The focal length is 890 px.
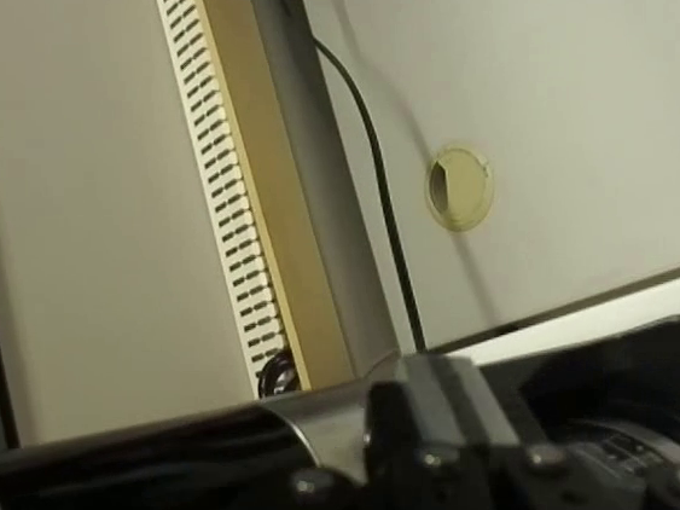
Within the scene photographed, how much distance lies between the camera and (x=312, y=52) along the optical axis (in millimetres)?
824

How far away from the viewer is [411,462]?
0.425ft

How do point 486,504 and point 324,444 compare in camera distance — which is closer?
point 486,504

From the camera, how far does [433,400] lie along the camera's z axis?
151 mm

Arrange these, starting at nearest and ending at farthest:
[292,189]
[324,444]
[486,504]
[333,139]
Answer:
[486,504] < [324,444] < [292,189] < [333,139]

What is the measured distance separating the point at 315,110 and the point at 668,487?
27.57 inches

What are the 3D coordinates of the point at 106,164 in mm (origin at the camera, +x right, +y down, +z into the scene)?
(-187, -72, 705)

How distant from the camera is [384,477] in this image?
13.1cm

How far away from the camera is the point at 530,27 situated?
668 millimetres

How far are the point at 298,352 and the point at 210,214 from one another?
0.470ft

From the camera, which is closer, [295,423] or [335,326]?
[295,423]

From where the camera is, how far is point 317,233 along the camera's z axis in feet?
2.428

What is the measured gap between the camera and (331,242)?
759mm

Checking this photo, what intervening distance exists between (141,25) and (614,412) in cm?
52.3

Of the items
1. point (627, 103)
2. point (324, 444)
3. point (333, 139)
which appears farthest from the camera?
point (333, 139)

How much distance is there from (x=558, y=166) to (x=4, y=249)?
0.417 metres

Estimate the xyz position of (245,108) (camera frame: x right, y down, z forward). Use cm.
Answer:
(-7.3, -11.2, 69.0)

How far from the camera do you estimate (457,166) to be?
72.6 cm

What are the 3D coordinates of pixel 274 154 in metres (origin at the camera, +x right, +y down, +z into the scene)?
(-0.052, -0.078, 0.699)

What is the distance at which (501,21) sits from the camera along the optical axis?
2.252 ft

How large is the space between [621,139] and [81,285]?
40.4 centimetres

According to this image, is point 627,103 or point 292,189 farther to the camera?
point 292,189

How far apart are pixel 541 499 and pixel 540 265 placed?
0.562 m
